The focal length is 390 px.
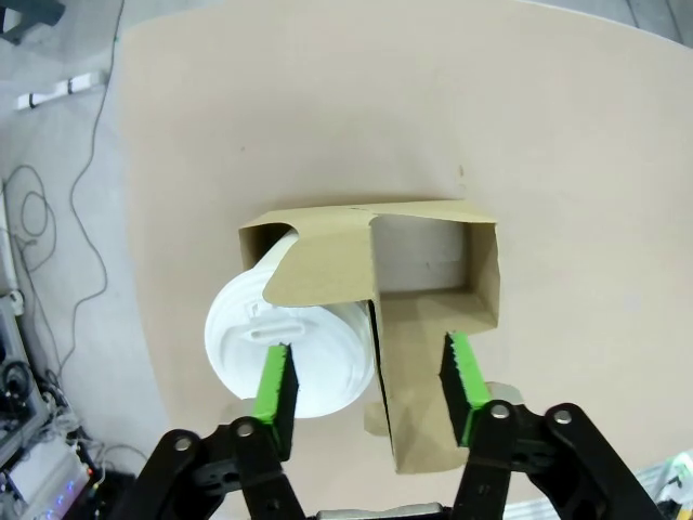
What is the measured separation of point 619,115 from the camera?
1.025 feet

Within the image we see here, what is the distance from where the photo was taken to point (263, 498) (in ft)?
0.245

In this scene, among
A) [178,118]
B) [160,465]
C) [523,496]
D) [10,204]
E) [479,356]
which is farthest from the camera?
[10,204]

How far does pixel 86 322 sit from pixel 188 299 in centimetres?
139.2

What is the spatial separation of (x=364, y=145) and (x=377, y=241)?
86 mm

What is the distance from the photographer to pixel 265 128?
0.332 metres

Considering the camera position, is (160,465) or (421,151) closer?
(160,465)

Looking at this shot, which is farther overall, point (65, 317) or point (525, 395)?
point (65, 317)

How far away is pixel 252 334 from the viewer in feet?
0.606

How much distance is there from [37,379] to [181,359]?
1.814 metres

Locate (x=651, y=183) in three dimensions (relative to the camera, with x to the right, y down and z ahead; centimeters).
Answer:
(32.9, -8.9, 32.7)

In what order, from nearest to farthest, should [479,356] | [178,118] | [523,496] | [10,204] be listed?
1. [178,118]
2. [479,356]
3. [523,496]
4. [10,204]

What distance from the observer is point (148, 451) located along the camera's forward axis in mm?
1520

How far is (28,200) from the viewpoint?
127.7 centimetres

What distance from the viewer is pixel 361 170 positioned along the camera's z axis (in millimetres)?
338

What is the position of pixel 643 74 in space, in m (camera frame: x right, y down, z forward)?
(0.320, -0.206, 0.298)

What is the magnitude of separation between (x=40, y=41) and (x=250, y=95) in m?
1.693

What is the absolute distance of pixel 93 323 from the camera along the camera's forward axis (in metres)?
1.382

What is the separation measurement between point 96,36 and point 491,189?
5.211 feet

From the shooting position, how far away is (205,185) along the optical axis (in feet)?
1.132

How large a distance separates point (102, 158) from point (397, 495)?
1.435 meters

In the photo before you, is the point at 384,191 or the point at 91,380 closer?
the point at 384,191

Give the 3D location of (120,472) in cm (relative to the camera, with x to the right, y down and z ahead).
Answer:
(-114.6, 105.1, 156.7)
